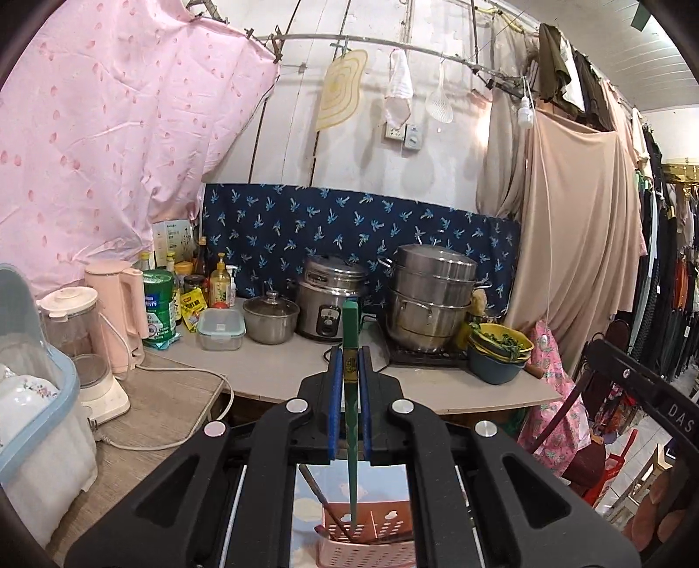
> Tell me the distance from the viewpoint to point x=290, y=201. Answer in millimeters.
1050 mm.
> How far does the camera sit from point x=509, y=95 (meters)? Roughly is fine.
0.92 m.
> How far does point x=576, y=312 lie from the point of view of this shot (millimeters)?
1004 mm.
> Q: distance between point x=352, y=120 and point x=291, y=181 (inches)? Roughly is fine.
16 in.
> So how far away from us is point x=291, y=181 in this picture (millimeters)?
1133 mm.
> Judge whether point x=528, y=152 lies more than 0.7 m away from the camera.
Yes.
